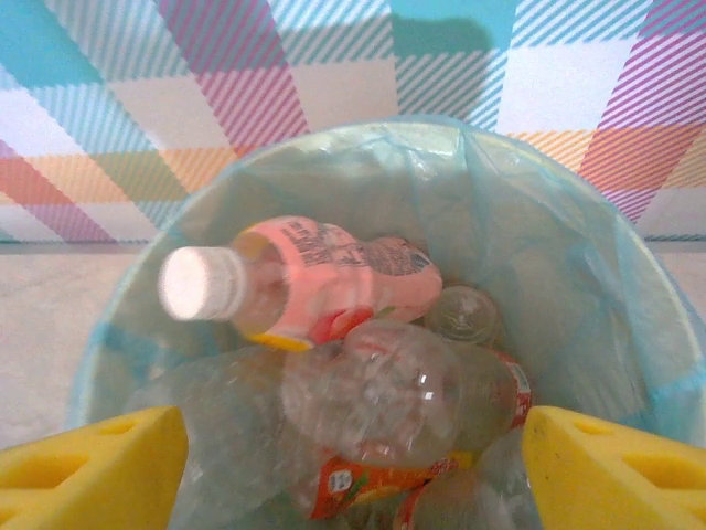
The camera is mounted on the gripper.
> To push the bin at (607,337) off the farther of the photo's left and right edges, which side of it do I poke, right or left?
right
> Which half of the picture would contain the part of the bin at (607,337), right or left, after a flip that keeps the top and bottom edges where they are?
left
